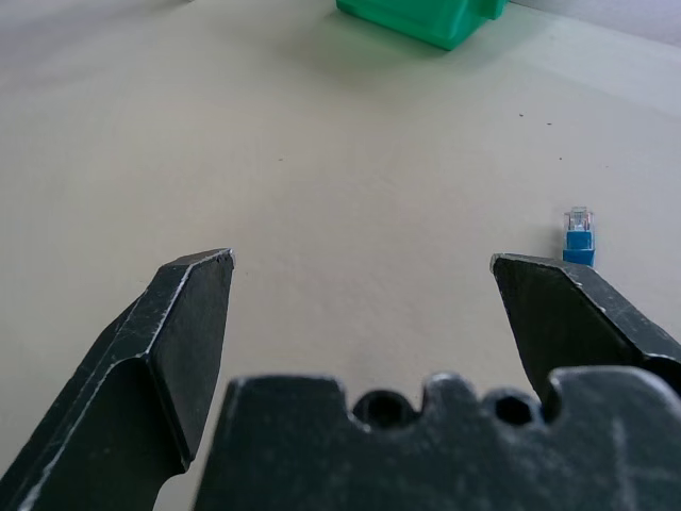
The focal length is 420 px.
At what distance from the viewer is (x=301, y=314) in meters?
0.184

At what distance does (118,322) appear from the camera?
0.216 ft

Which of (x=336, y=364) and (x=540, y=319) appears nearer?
(x=540, y=319)

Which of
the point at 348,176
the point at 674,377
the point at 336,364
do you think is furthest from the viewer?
the point at 348,176

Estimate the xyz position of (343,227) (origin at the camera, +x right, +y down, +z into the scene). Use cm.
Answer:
(0.4, -1.4, 21.0)

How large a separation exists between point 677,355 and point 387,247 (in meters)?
0.144

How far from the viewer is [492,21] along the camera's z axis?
0.295 m

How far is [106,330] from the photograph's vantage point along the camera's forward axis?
6.4 cm

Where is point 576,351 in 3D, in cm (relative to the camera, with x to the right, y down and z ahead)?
(4.1, 1.6, 7.0)

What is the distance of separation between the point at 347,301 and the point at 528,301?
10.4 centimetres

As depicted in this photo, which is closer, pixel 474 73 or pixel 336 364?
pixel 336 364

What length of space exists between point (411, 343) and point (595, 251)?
0.093 m

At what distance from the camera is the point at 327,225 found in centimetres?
21.2

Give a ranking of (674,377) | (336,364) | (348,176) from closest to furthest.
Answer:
(674,377) < (336,364) < (348,176)

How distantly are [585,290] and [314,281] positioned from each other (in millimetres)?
134

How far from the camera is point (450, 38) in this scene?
9.99 inches

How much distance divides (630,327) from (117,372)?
0.075m

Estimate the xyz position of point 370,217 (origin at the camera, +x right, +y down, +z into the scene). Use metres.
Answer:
(0.018, -0.019, 0.211)

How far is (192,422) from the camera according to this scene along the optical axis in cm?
7.0

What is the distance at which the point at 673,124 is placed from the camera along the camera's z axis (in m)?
0.224

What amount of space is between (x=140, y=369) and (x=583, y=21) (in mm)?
353

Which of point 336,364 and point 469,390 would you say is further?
point 336,364

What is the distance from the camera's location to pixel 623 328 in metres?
0.062
